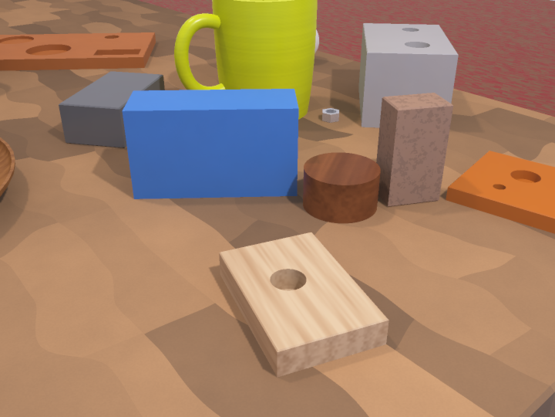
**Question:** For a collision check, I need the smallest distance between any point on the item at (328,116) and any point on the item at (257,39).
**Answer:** 1.3 cm

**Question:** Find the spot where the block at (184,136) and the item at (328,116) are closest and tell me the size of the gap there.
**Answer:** 9.0 cm

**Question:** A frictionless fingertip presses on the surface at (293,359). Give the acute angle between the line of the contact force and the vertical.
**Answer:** 90 degrees

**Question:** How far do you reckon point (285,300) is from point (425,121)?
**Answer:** 13.5 cm

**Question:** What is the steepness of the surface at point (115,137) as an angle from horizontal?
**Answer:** 90 degrees

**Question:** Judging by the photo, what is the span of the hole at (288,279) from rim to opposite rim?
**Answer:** 1.6 cm

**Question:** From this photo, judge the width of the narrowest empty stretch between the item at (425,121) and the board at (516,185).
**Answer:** 0.5 cm

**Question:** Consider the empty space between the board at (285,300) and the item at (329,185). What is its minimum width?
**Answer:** 3.3 cm

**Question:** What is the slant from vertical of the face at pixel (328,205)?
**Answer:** 0 degrees

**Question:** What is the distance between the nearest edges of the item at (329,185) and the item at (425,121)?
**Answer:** 0.4 cm

